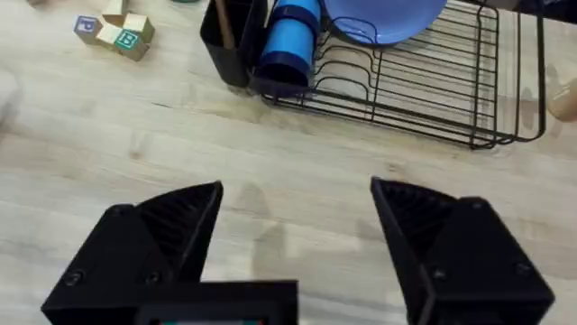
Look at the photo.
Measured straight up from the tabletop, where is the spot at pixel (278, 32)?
8.7 cm.
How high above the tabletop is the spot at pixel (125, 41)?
3.0 cm.
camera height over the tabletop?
46.6 cm.
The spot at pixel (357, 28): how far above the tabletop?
3.3 cm.
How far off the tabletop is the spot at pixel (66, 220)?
0.0 cm.
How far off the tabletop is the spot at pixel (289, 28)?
8.8 cm.
